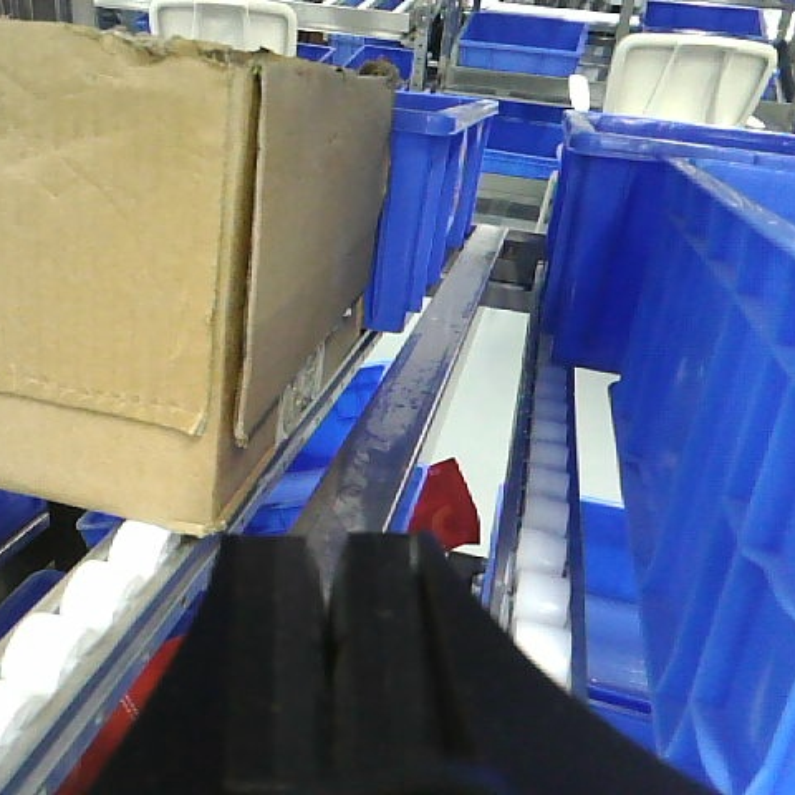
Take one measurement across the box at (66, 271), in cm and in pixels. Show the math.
Real span: about 19.4 cm
Opposite edges: (38, 494), (98, 31)
Apparent span = sqrt((98 - 38)^2 + (494 - 31)^2) = 467 px
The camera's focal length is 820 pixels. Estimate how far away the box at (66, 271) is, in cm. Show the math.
Depth = focal length * real span / apparent span = 820 * 19.4 / 467 = 34.1 cm
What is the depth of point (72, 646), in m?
0.299
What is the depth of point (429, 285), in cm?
70.8
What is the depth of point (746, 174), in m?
0.546
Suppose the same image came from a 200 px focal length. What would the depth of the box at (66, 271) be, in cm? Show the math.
Depth = focal length * real span / apparent span = 200 * 19.4 / 467 = 8.3 cm
